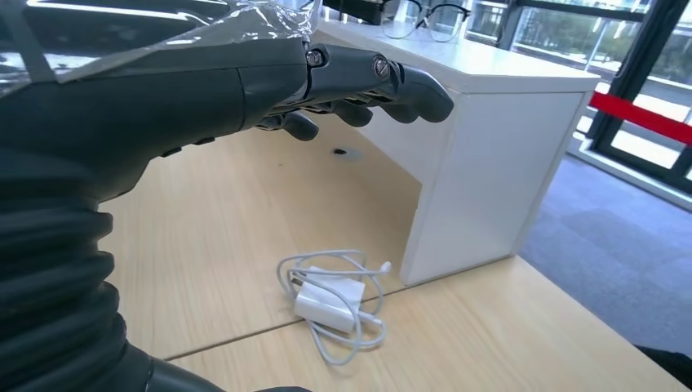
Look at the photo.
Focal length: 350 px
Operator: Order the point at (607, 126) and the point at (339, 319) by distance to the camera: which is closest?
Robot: The point at (339, 319).
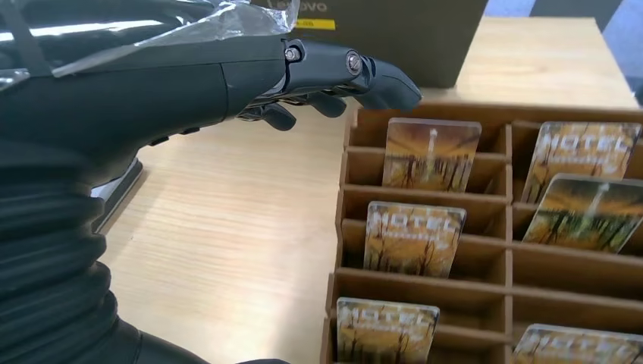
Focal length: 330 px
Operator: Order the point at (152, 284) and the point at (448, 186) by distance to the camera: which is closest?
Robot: The point at (448, 186).
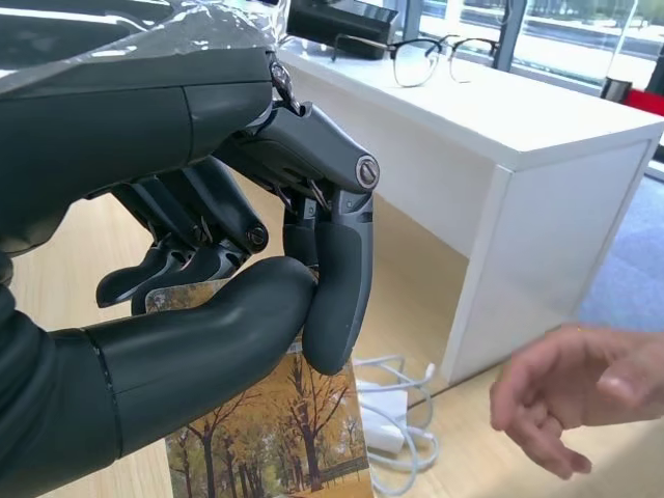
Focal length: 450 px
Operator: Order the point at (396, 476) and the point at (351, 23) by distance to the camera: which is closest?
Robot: The point at (396, 476).
